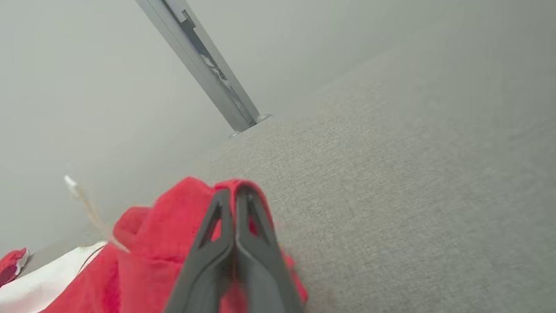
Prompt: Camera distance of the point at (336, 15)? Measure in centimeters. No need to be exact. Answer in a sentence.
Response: The point at (336, 15) appears at a camera distance of 61 centimeters.

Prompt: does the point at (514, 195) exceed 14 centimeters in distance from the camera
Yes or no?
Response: yes

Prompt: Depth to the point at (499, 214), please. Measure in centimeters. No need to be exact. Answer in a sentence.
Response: The point at (499, 214) is at a depth of 18 centimeters.

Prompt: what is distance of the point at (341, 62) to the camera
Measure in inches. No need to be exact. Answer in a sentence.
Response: Seen from the camera, the point at (341, 62) lies at a depth of 26 inches.

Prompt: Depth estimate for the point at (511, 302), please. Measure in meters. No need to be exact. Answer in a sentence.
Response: The distance between the lens and the point at (511, 302) is 0.15 meters.

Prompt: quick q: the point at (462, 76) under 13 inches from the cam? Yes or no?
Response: yes

